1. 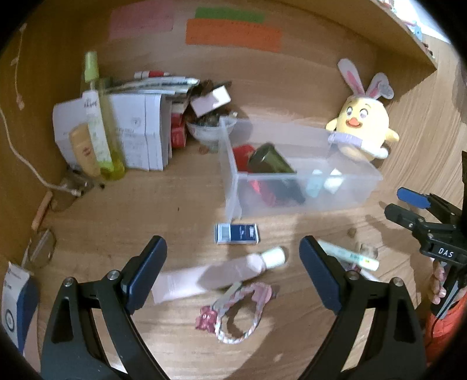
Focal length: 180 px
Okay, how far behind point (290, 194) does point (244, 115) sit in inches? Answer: By about 7.8 inches.
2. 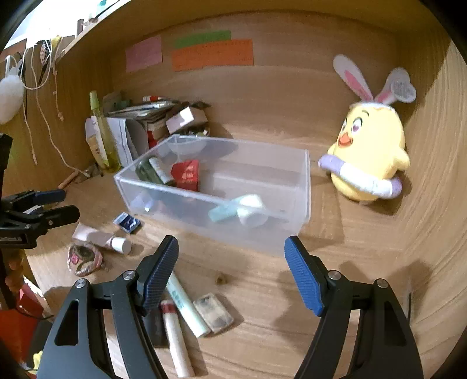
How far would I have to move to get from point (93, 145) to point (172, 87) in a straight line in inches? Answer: approx 10.2 inches
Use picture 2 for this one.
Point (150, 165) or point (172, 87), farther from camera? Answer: The farther one is point (172, 87).
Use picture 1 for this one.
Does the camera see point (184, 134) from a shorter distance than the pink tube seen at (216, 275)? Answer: no
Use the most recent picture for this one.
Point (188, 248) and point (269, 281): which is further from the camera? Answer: I think point (188, 248).
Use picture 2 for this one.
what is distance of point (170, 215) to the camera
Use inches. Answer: It's 9.3 inches away.
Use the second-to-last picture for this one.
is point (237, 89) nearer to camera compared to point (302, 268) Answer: no
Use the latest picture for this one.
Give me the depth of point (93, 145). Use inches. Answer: Somewhere near 14.3 inches.
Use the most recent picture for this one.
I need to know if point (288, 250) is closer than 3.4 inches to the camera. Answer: no
